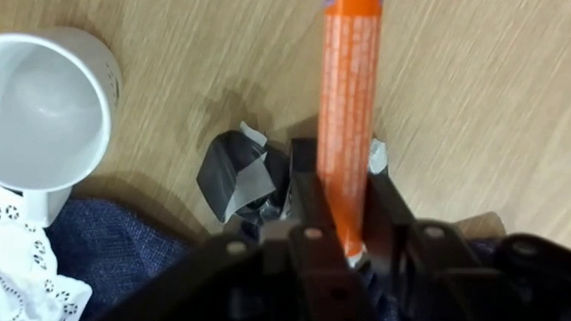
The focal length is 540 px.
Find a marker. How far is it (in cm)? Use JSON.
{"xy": [353, 46], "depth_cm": 15.3}
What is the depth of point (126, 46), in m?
0.38
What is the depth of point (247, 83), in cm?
39.3
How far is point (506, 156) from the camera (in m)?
0.43
